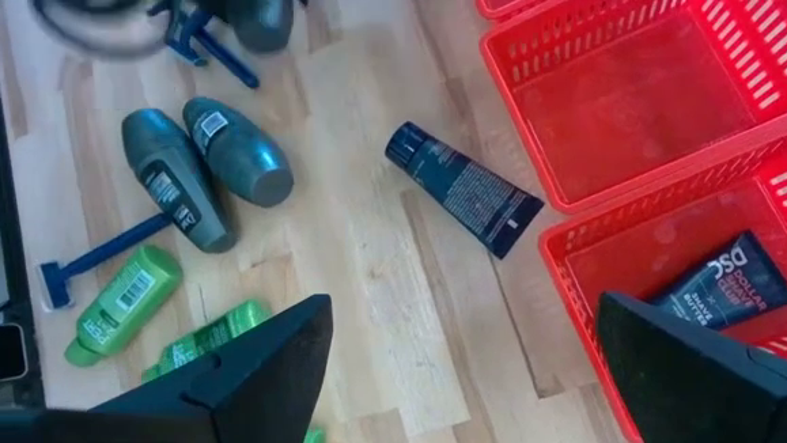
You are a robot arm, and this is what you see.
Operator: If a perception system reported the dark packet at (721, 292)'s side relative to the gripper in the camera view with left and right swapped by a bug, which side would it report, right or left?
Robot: left
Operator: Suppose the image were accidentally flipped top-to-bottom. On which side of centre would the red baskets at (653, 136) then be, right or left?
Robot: right
